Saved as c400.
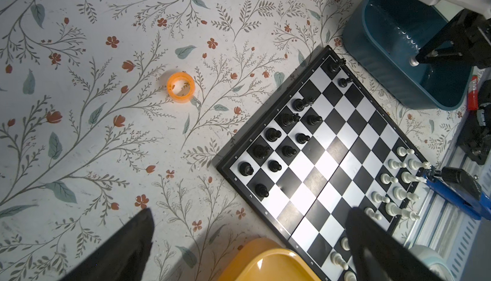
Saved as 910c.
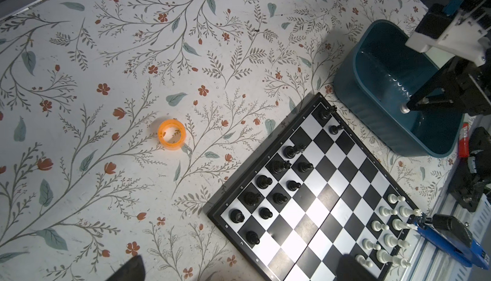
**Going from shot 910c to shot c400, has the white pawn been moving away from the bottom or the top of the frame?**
The bottom

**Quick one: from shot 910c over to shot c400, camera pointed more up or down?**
Down

